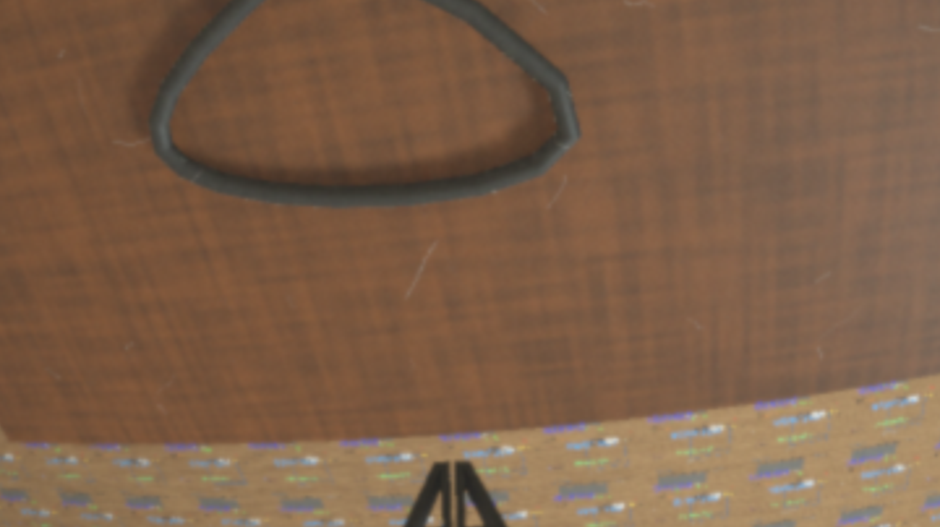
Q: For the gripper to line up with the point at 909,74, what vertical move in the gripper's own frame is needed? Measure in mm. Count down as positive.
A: -53
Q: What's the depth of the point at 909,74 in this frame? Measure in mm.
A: 202
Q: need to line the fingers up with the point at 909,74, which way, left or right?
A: right
